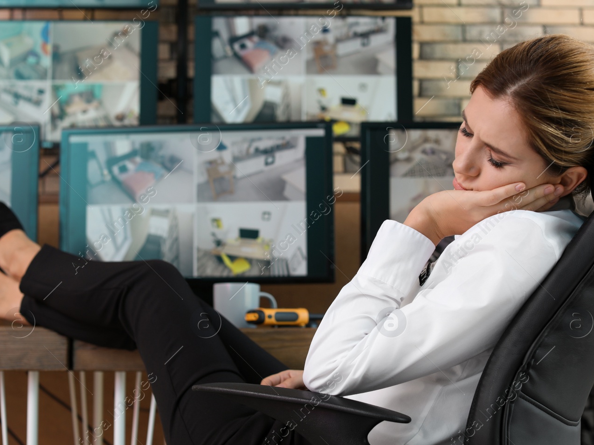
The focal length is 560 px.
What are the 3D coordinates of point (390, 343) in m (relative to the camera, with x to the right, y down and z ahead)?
(0.12, 0.15, 0.70)

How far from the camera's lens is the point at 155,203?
1684 mm

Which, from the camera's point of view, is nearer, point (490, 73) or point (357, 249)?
point (490, 73)

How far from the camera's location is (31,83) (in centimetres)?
189

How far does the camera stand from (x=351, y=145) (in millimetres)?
1900

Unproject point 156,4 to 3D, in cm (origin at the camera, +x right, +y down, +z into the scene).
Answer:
(-49, -75, 195)

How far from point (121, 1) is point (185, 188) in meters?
0.75

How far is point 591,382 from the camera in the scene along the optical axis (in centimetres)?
71

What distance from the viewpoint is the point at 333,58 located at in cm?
189

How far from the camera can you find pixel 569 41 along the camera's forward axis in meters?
0.79

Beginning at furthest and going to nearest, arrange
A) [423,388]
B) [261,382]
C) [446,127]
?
[446,127]
[261,382]
[423,388]

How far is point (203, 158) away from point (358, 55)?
2.10ft

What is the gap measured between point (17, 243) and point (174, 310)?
2.08ft

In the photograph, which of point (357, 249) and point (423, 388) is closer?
point (423, 388)

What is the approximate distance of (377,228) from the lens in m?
1.67

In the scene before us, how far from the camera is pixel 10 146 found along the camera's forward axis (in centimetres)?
176

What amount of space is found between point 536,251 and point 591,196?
0.56 ft

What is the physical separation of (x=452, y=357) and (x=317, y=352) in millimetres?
181

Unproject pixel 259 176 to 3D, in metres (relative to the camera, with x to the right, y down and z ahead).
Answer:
(-0.11, -0.14, 1.67)

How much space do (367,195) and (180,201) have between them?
1.84ft

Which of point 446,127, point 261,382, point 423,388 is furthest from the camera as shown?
point 446,127

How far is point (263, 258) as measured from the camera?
1.64 metres
